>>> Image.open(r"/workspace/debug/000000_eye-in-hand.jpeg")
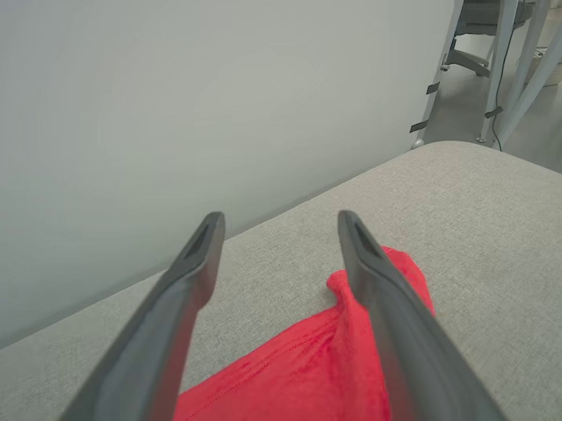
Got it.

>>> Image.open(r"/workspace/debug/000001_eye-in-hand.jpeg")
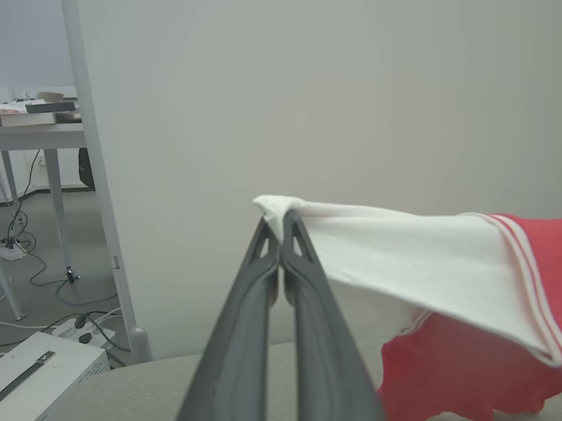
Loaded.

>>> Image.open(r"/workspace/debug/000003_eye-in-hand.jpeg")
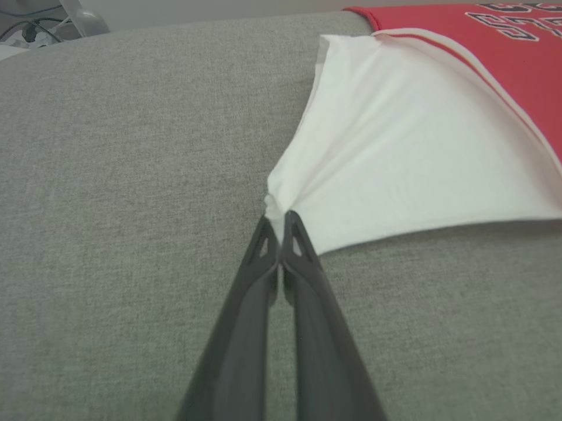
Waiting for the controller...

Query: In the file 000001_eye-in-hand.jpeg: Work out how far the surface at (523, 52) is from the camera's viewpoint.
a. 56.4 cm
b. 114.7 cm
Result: a
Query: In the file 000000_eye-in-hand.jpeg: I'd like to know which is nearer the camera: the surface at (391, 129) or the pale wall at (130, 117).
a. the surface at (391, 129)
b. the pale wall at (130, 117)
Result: b
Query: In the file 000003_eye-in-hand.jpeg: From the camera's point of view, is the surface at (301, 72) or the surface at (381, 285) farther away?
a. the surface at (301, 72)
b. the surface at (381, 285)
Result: a
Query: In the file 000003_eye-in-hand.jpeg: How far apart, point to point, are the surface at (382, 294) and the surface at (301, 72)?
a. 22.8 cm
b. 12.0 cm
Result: b
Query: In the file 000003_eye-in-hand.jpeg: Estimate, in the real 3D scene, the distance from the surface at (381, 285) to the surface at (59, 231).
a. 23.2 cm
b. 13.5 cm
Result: b
